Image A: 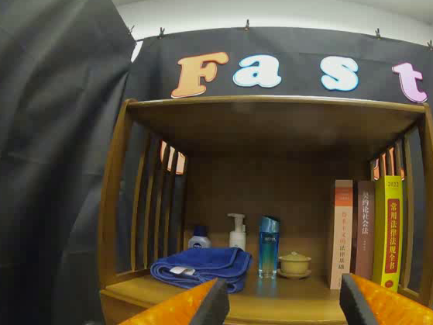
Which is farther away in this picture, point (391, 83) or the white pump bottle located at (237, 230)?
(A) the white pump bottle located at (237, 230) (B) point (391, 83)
(B)
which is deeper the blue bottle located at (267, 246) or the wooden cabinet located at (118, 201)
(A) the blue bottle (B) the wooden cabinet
(A)
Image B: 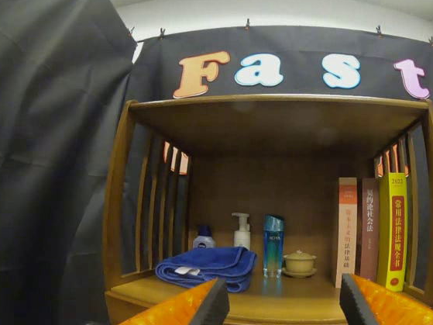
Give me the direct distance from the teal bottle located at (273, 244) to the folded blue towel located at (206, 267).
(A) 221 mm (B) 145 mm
(A)
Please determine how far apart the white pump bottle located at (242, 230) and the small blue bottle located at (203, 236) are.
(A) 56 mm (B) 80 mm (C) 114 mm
(C)
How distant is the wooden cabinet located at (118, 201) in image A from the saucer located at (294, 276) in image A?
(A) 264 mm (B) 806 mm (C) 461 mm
(C)
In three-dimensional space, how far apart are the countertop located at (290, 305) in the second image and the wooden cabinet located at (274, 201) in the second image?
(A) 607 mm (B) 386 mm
(B)
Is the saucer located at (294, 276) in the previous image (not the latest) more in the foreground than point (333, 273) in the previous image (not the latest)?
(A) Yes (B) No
(B)
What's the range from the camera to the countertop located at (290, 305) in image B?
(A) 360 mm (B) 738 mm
(A)
